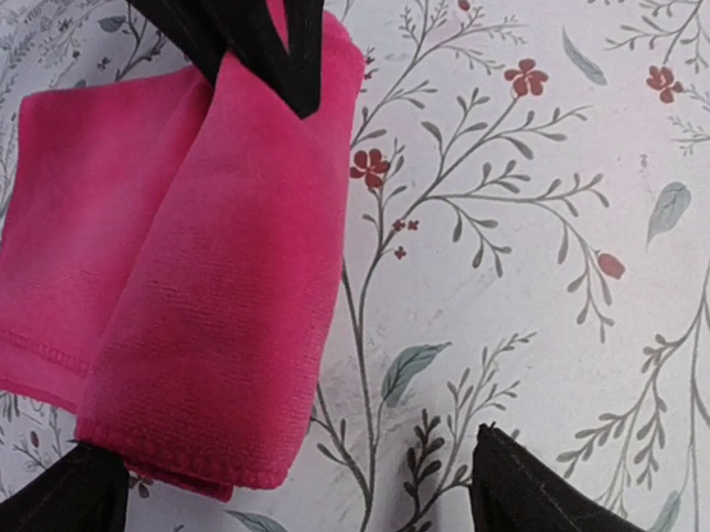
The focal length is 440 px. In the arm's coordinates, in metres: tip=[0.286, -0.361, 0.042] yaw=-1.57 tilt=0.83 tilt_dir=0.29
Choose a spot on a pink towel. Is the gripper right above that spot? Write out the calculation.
Pink towel: pixel (165, 286)
Going straight down, the gripper lands at: (306, 452)
Offset right in the picture ~ -0.027 m
Offset up in the picture ~ 0.039 m
Picture right, in the arm's axes = (cos(yaw), sin(yaw)) = (cos(-1.57), sin(-1.57)) = (0.001, -1.000)
Picture up, in the arm's axes = (-sin(yaw), cos(yaw)) = (1.000, 0.001)
Move = offset right * picture right + offset up * picture up = -0.027 * (0.001, -1.000) + 0.039 * (1.000, 0.001) = (0.039, 0.027) m
Target = tip + move = (0.286, -0.361) + (0.039, 0.027) = (0.325, -0.334) m
Distance to move = sqrt(0.039**2 + 0.027**2) = 0.047 m
Lined up (within 0.02 m)? 0.047 >= 0.02, so no
